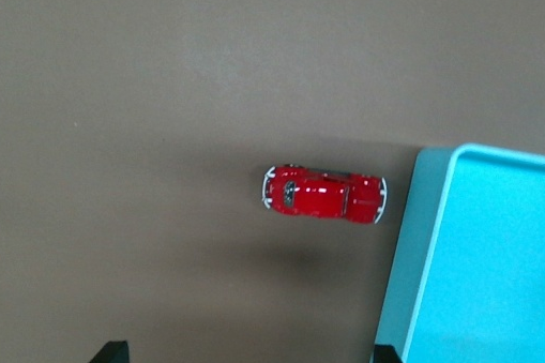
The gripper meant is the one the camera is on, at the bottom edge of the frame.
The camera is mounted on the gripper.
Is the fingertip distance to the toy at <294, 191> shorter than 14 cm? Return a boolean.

False

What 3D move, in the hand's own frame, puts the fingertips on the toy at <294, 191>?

Right 2.4 cm, then up 4.7 cm, then forward 21.4 cm

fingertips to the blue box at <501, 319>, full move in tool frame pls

Right 24.5 cm, then down 9.3 cm, then forward 26.0 cm

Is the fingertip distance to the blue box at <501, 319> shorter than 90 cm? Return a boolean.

True

